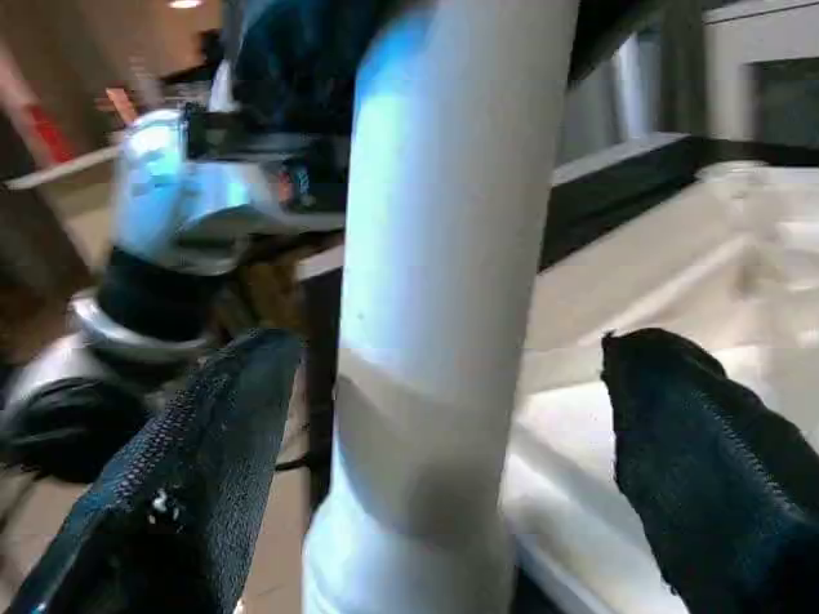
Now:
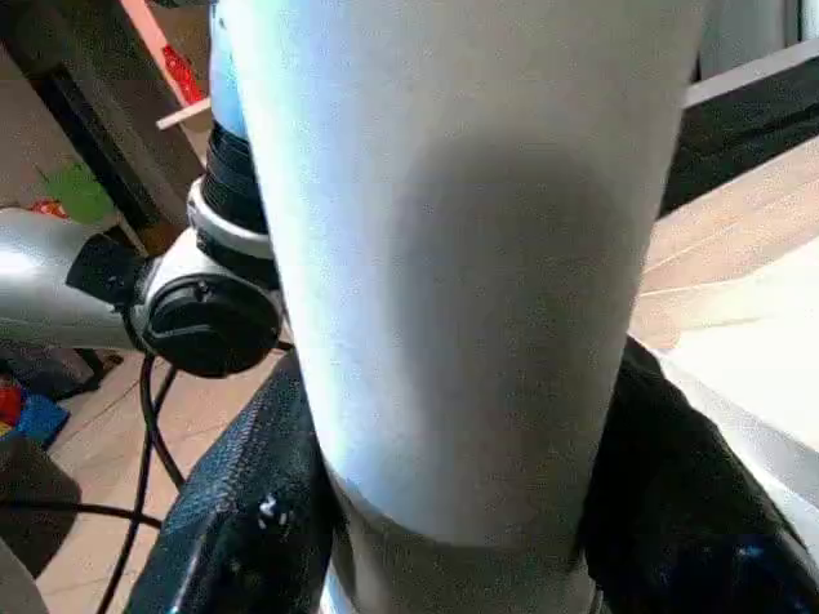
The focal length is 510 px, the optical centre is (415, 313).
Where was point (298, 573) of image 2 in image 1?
on the gripper
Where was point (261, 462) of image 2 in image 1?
on the gripper
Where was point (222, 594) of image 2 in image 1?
on the gripper
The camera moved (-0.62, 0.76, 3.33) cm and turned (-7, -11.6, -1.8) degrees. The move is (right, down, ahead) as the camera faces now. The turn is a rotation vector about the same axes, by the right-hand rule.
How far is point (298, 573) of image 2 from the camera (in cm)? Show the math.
In image 1: it moves with the camera, so can't triangulate
Estimated depth ≈ 6.7 cm
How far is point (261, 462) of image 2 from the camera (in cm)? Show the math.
In image 1: it moves with the camera, so can't triangulate
Estimated depth ≈ 6.8 cm
